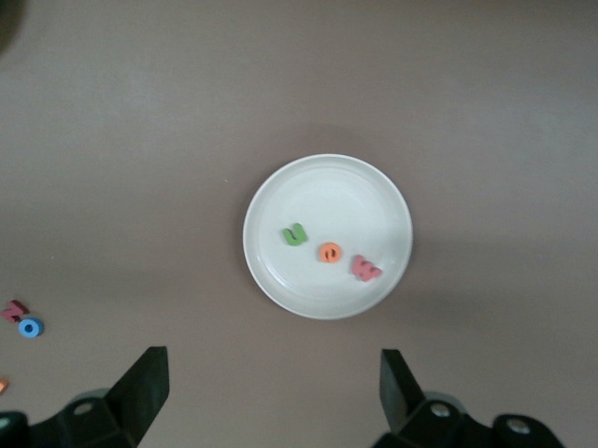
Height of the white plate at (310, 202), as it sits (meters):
0.024
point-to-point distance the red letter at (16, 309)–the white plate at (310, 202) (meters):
0.401
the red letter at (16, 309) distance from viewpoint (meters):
0.459
